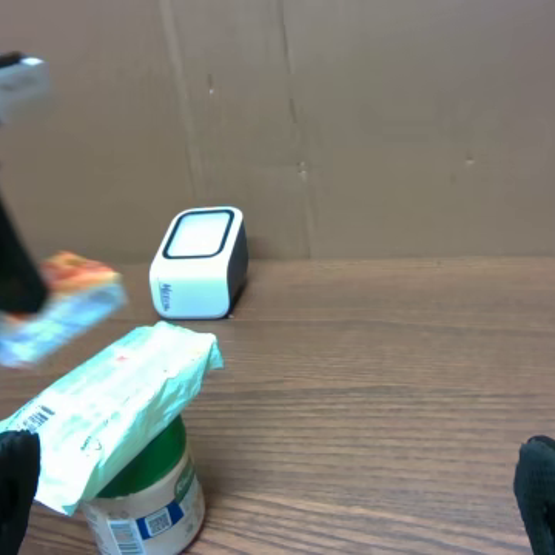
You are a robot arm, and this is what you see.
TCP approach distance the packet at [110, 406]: 127 mm
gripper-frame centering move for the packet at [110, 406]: left by 85 mm; down by 91 mm
